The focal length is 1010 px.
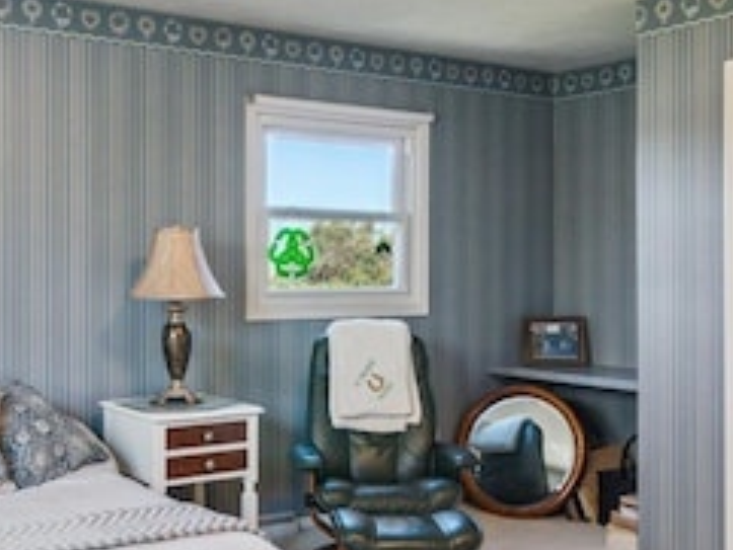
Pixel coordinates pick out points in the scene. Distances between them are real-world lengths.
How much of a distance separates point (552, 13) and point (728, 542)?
245cm

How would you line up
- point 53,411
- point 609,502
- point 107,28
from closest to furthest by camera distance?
point 53,411 → point 107,28 → point 609,502

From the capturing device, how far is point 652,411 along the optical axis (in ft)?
14.7

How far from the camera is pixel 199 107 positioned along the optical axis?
481 cm

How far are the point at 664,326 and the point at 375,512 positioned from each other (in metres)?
1.56

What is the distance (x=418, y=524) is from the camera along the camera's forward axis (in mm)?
3695

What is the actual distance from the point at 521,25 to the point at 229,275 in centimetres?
187

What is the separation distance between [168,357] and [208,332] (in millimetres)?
449

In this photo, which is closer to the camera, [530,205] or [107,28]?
[107,28]

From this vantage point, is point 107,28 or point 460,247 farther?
point 460,247

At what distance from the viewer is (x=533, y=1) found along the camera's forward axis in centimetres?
454

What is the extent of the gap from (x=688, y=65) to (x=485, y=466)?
8.07 feet

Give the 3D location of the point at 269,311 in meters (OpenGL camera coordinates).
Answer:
(-0.49, -0.18, -5.02)

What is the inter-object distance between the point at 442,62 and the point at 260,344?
1937 mm

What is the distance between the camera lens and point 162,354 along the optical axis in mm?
4620

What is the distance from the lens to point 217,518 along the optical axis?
296cm

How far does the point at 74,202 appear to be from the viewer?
4.42 meters

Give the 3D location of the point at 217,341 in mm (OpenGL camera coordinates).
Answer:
(-727, -326, -4853)

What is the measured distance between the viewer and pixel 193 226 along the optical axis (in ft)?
15.7

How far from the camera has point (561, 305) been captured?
6179 mm

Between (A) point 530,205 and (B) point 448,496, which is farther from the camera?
(A) point 530,205

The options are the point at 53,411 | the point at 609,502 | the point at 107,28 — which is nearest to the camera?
the point at 53,411

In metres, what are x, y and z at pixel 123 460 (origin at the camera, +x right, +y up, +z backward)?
(-1.04, -0.79, -4.21)
